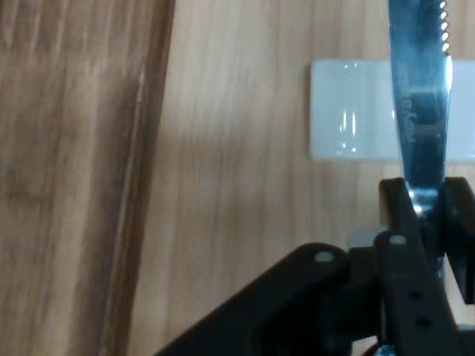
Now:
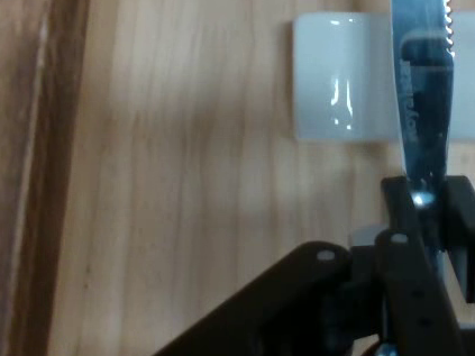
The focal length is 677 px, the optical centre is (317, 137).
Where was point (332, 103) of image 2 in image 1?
[341, 130]
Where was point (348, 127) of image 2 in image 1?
[353, 149]
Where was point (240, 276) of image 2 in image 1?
[264, 269]
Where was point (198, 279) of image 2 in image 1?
[230, 270]
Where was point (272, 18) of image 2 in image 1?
[293, 62]
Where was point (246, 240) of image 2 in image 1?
[269, 240]
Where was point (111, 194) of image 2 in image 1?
[161, 201]
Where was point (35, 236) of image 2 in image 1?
[131, 221]
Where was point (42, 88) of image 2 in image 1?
[139, 116]
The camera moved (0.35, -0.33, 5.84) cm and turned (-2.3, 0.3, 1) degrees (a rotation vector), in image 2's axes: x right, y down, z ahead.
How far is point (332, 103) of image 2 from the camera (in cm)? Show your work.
Match in image 1: (341, 130)
Lens distortion: small
Without the rotation = (341, 130) rotated by (2.3, -0.3, -1) degrees = (337, 102)
Disparity in x = 337 - 332 = 5 px, too small to triangulate
Depth: about 22.4 cm
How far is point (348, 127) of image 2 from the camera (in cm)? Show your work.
Match in image 1: (353, 149)
Lens distortion: small
Without the rotation = (353, 149) rotated by (2.3, -0.3, -1) degrees = (349, 121)
Disparity in y = 121 - 127 = -6 px, too small to triangulate
Depth: about 22.4 cm
